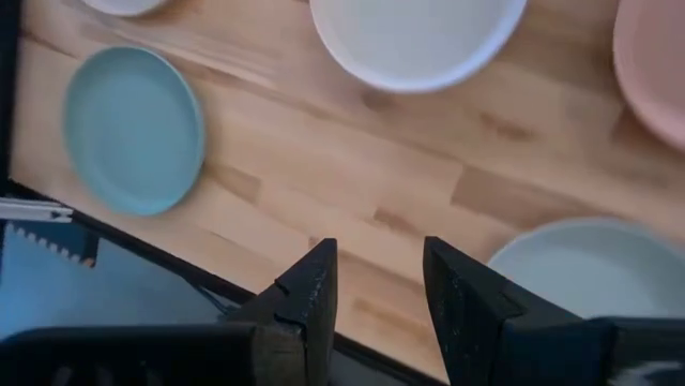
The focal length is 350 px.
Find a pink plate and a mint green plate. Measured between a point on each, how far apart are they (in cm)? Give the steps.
Pink plate: at (650, 21), depth ≈ 27.6 cm
Mint green plate: at (132, 123), depth ≈ 40.4 cm
Offset across the image ≈ 50.0 cm
Depth offset = 40.4 - 27.6 = 12.8 cm
Straight-line distance = √(offset across the image² + depth offset²) = √(50.0² + 12.8²) = 51.6 cm
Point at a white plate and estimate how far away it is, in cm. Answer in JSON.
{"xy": [593, 263], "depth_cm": 31.7}
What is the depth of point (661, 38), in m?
0.276
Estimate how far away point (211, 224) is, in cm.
40.8
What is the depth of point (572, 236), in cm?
31.5
